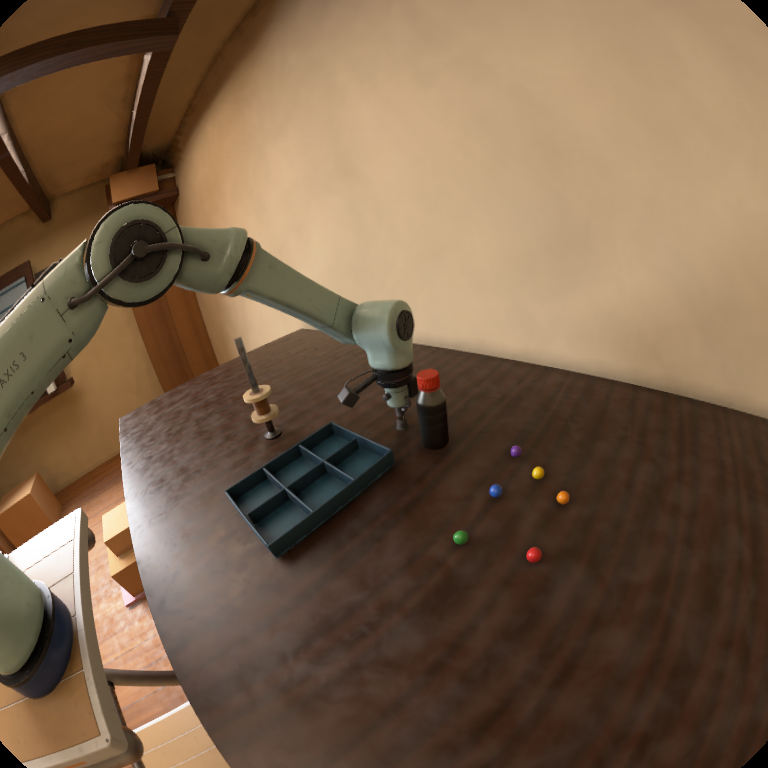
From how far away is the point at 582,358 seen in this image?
627mm

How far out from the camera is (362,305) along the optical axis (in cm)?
48.9

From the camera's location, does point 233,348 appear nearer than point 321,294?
No

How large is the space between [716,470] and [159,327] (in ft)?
11.32

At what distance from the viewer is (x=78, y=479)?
2043 mm

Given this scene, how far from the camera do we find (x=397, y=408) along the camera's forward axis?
0.56 meters

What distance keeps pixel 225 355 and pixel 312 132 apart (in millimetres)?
2225

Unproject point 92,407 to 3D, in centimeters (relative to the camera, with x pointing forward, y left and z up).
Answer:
(214.6, 283.9, -22.9)

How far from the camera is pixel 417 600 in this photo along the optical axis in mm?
287

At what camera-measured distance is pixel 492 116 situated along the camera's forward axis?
0.49 m

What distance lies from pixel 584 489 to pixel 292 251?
128.9 centimetres

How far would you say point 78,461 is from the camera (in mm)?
2053

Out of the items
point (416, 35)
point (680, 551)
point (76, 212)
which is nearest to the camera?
point (680, 551)

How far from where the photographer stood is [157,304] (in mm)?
2350

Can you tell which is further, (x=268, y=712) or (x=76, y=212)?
(x=76, y=212)

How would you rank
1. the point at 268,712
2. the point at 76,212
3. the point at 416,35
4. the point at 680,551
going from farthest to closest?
the point at 76,212
the point at 416,35
the point at 680,551
the point at 268,712

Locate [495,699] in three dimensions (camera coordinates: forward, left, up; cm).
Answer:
(16.9, -10.0, -28.3)

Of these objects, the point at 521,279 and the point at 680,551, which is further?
the point at 521,279

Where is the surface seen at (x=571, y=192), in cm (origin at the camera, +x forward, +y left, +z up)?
(47.8, -37.9, 38.7)

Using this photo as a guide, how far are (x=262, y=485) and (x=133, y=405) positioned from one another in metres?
3.05

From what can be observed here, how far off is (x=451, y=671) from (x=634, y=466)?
38.8 centimetres

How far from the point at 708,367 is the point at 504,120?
678 mm

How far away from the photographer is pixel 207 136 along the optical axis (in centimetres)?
130.6
